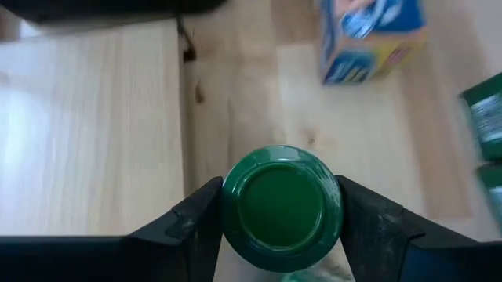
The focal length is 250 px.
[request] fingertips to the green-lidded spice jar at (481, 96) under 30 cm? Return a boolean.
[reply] True
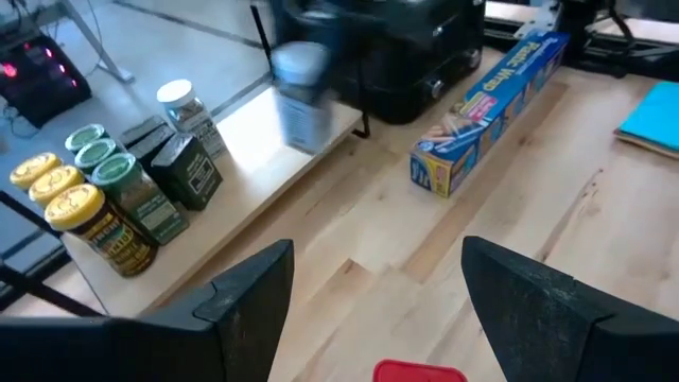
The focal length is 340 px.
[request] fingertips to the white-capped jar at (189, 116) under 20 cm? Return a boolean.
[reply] False
